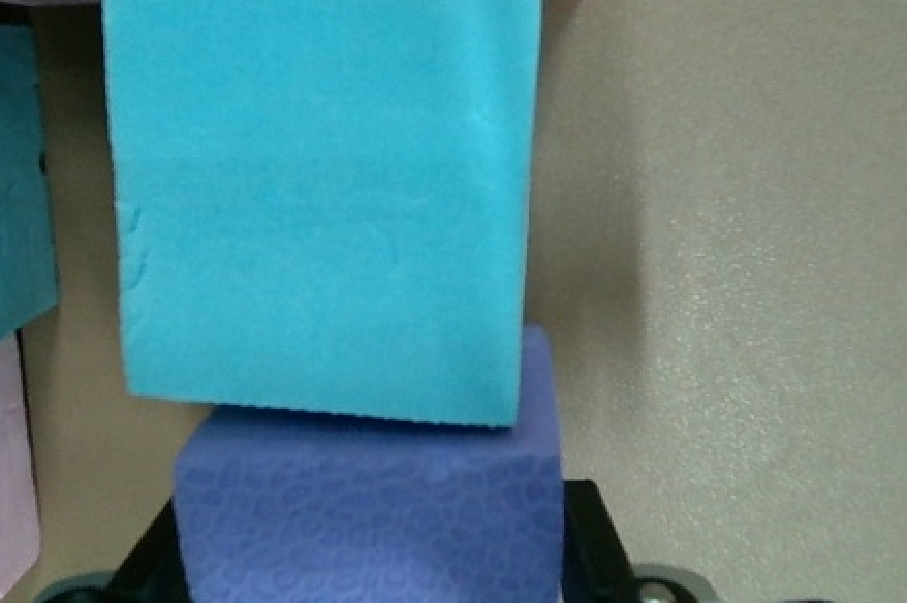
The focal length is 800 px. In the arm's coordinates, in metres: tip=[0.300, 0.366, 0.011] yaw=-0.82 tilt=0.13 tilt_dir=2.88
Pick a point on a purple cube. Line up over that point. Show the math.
Purple cube: at (372, 548)
Going straight down, the gripper lands at: (388, 508)
Gap right in the picture ≈ 0.004 m
Gap up in the picture ≈ 0.016 m, after correcting for the viewing angle (in raw pixels, the point is below the landing spot)
Picture right, in the arm's axes = (cos(yaw), sin(yaw)) = (cos(-0.82), sin(-0.82)) = (0.682, -0.731)
Picture up, in the arm's axes = (-sin(yaw), cos(yaw)) = (0.731, 0.682)
Move = gap right · picture right + gap up · picture up = 0.004 · (0.682, -0.731) + 0.016 · (0.731, 0.682) = (0.014, 0.008) m
Goal = tip + move = (0.300, 0.366) + (0.014, 0.008) = (0.314, 0.374) m
Length of the move = √(0.014² + 0.008²) = 0.016 m
Lined up to begin with (within 0.02 m)? 0.016 < 0.02, so yes
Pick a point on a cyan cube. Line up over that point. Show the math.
Cyan cube: at (325, 203)
Going straight down, the gripper lands at: (388, 508)
Gap right in the picture ≈ 0.000 m
Gap up in the picture ≈ 0.071 m
Picture right, in the arm's axes = (cos(yaw), sin(yaw)) = (cos(-0.82), sin(-0.82)) = (0.682, -0.731)
Picture up, in the arm's axes = (-sin(yaw), cos(yaw)) = (0.731, 0.682)
Move = gap right · picture right + gap up · picture up = 0.000 · (0.682, -0.731) + 0.071 · (0.731, 0.682) = (0.052, 0.048) m
Goal = tip + move = (0.300, 0.366) + (0.052, 0.048) = (0.352, 0.414) m
Length of the move = √(0.052² + 0.048²) = 0.071 m
Lined up to begin with (within 0.02 m)? 0.071 ≥ 0.02, so no
